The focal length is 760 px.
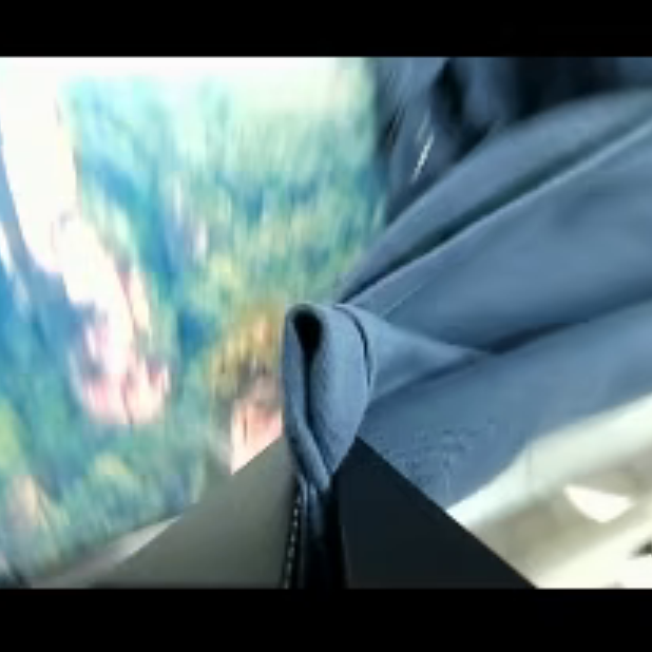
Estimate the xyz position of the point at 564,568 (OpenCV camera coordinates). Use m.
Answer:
(0.164, 0.166, 0.522)

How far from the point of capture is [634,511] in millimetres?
553

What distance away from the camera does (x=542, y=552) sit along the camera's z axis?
0.515 m

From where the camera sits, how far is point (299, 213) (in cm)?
55.7

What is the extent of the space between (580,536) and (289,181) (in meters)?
0.323

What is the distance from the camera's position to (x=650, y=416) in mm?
549

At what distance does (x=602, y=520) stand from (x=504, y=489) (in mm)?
97

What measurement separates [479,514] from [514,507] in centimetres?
2.9

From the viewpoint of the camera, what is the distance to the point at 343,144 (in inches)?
22.25

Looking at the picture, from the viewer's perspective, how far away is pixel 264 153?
1.760 ft

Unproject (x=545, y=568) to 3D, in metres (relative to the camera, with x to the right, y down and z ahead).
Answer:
(0.149, 0.164, 0.516)

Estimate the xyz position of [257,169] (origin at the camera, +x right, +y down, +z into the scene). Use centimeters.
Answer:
(-4.8, -11.0, 53.6)

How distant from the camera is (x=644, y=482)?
0.555 meters

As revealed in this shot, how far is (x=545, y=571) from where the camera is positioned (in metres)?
0.515

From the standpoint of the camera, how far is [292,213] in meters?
0.555
